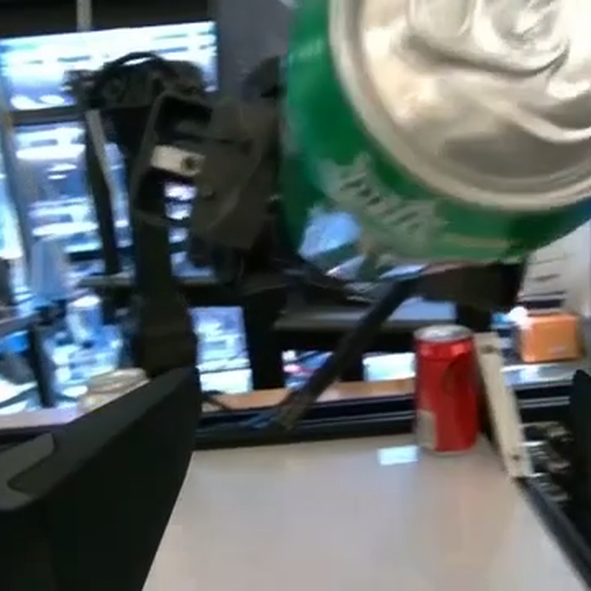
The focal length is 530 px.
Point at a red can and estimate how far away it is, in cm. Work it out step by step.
Position in the image: (447, 353)
Edges: (447, 325), (447, 452)
Size in pixels = 452 - 325 = 127 px
True size: about 13.1 cm
Depth = focal length * true size / size in pixels = 530 * 13.1 / 127 = 54.7 cm
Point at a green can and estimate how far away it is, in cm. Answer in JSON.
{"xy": [442, 99], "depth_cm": 16.0}
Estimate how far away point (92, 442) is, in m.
0.07
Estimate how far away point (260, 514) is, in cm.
47.8
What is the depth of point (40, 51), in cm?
313.3
